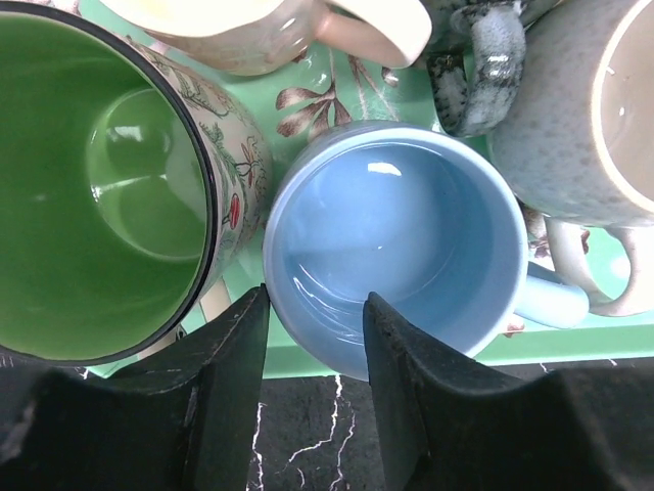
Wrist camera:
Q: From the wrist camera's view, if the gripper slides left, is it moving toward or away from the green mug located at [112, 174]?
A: Toward
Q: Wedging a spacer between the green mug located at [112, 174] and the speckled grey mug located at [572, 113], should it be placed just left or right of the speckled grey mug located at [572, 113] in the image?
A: Left
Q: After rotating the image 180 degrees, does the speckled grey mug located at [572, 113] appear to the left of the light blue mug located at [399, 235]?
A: Yes
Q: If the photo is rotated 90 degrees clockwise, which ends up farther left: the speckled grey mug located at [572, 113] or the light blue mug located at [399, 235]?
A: The light blue mug
